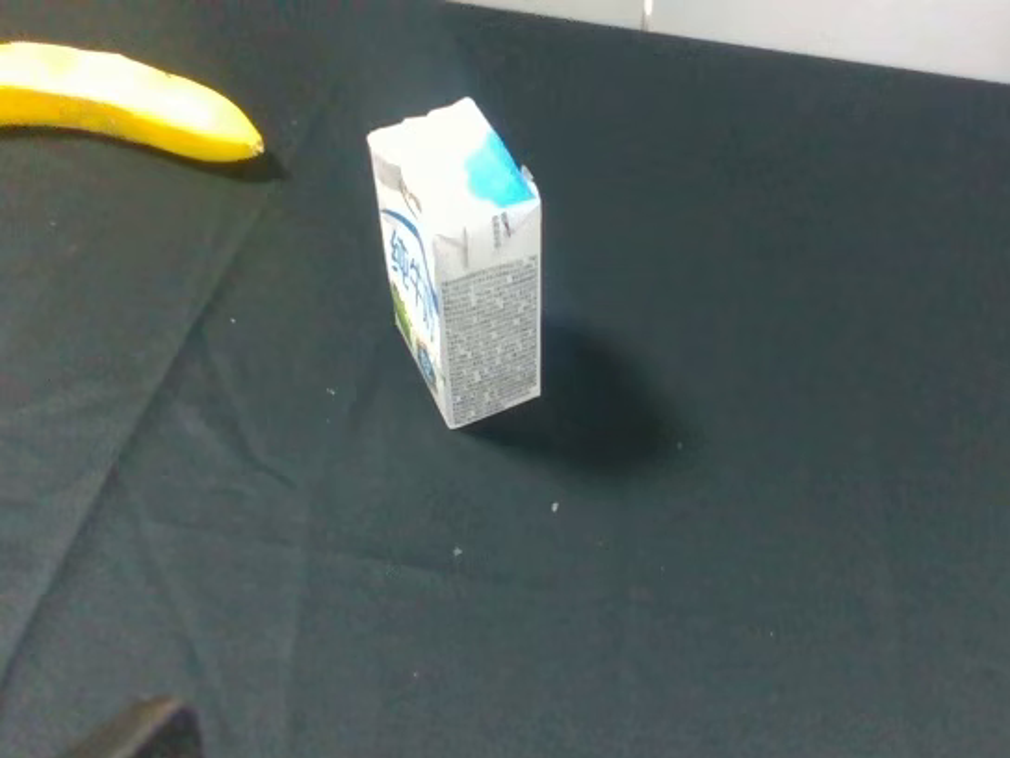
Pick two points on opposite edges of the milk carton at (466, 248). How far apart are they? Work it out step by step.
Physical size ~ 12.3 cm
Edge pixels: (442, 106), (494, 414)
Size in the image = sqrt((494 - 442)**2 + (414 - 106)**2) = 312 px
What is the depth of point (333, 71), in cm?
60.5
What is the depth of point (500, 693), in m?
0.40
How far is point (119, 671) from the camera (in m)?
0.40
